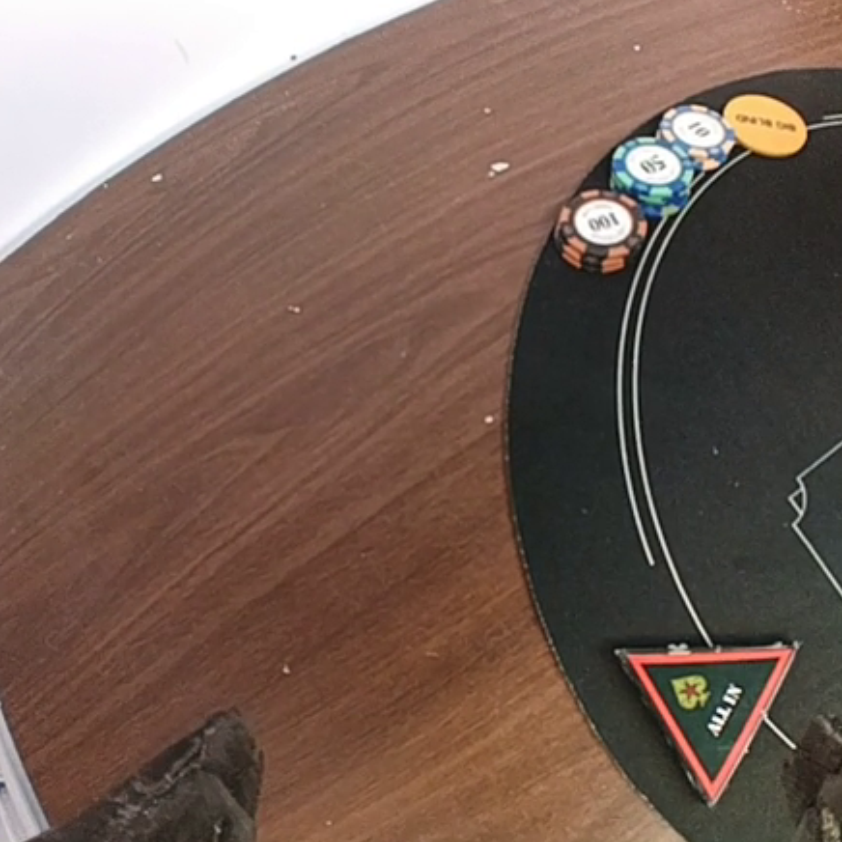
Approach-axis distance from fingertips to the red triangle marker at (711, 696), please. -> About 8.8 centimetres
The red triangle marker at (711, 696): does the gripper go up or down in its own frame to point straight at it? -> Down
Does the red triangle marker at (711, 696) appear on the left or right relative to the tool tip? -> Right
